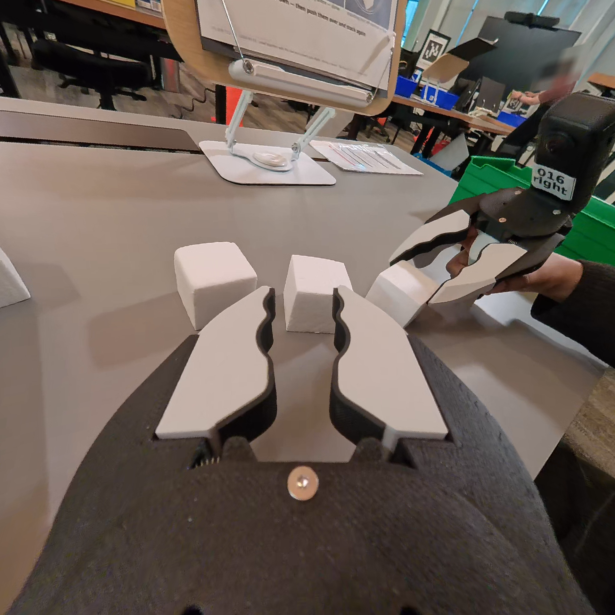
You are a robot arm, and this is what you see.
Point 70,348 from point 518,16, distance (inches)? The distance is about 283.0 in.
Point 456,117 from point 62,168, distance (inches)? The distance is about 122.1 in.
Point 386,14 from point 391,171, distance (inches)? The distance is about 12.4 in.
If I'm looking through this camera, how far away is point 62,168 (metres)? It's about 0.315 m away.
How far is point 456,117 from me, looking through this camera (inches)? I'd estimate 93.8 in.
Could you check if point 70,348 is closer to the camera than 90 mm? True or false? false
